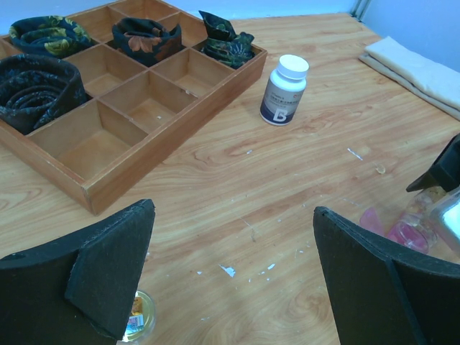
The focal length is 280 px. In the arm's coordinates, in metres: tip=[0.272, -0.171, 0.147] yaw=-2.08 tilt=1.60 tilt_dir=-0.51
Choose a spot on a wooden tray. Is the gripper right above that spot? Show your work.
Wooden tray: pixel (95, 151)
Spot straight below the gripper: (210, 294)
Error right in the image ≈ -0.145 m
Error up in the image ≈ 0.145 m
Image right, in the arm's axes = (cos(yaw), sin(yaw)) = (cos(-2.08), sin(-2.08)) = (-0.487, -0.873)
Image up, in the arm's axes = (-sin(yaw), cos(yaw)) = (0.873, -0.487)
Move = error right × image right + error up × image up = -0.145 × (-0.487, -0.873) + 0.145 × (0.873, -0.487) = (0.197, 0.056) m
New position = tip + move = (0.272, -0.171) + (0.197, 0.056) = (0.469, -0.115) m
Length of the move = √(0.197² + 0.056²) = 0.205 m
Lined up (within 0.02 m)? 0.205 ≥ 0.02, so no
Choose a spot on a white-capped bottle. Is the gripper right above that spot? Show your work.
White-capped bottle: pixel (286, 85)
Spot straight below the gripper: (210, 294)
Error right in the image ≈ 0.072 m
Error up in the image ≈ 0.240 m
Image right, in the arm's axes = (cos(yaw), sin(yaw)) = (cos(-2.08), sin(-2.08)) = (-0.487, -0.873)
Image up, in the arm's axes = (-sin(yaw), cos(yaw)) = (0.873, -0.487)
Move = error right × image right + error up × image up = 0.072 × (-0.487, -0.873) + 0.240 × (0.873, -0.487) = (0.174, -0.180) m
New position = tip + move = (0.272, -0.171) + (0.174, -0.180) = (0.446, -0.351) m
Length of the move = √(0.174² + (-0.180)²) = 0.250 m
Lined up (within 0.02 m)? 0.250 ≥ 0.02, so no
